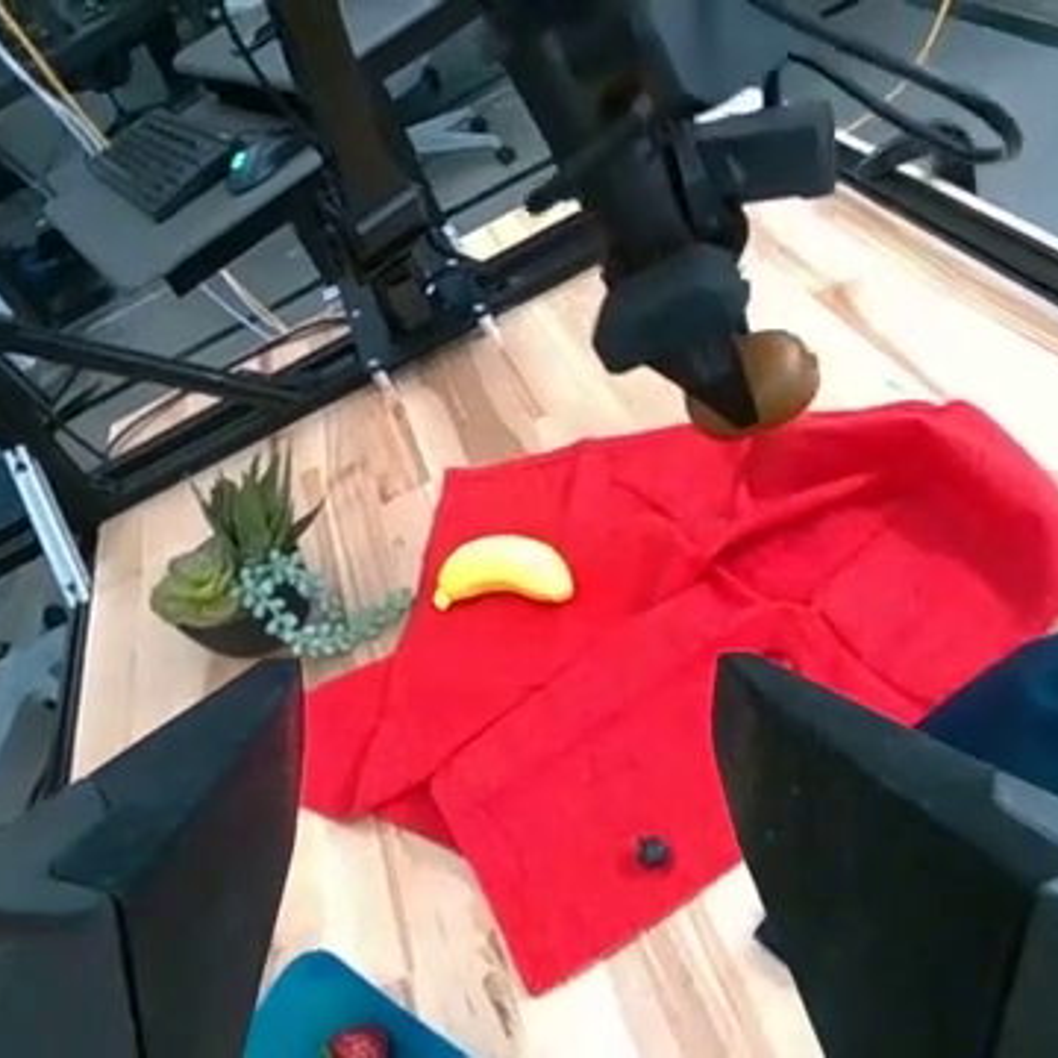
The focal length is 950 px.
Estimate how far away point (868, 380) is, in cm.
60.7
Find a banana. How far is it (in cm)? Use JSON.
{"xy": [512, 562], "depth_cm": 58.7}
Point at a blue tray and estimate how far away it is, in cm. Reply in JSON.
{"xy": [324, 1000], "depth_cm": 42.5}
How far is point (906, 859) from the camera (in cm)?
6.9
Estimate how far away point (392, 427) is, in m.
0.805
